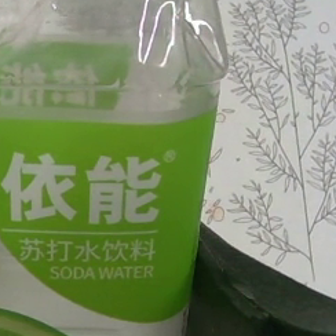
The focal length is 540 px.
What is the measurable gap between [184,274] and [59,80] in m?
0.044

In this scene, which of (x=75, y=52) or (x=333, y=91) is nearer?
(x=75, y=52)

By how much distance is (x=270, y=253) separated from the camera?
326mm

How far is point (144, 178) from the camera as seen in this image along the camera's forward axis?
88mm

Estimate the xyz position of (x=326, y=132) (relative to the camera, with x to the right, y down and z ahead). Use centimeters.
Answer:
(9.0, -2.1, 33.4)

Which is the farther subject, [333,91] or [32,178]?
[333,91]

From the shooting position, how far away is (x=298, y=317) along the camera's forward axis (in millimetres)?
77

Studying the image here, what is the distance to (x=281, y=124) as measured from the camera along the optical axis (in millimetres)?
332

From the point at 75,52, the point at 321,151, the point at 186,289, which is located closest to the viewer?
the point at 75,52

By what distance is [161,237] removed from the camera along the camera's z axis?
0.094m

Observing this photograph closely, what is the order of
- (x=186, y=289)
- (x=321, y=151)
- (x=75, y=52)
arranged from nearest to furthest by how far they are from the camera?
(x=75, y=52), (x=186, y=289), (x=321, y=151)

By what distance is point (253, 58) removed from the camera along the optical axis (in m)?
0.334

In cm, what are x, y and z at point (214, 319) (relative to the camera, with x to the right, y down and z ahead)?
(0.7, 2.6, 9.6)

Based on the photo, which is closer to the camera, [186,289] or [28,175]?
[28,175]

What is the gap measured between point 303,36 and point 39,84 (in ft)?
0.926

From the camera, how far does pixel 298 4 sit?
338mm

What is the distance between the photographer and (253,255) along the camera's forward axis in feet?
1.068

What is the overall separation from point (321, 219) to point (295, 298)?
252 millimetres

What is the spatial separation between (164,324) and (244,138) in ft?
0.769

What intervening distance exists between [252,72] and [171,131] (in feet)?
0.839

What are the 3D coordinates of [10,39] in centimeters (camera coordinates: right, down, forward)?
(-2.5, -2.0, 8.1)

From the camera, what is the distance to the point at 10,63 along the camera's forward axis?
8.0cm

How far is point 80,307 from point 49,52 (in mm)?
45
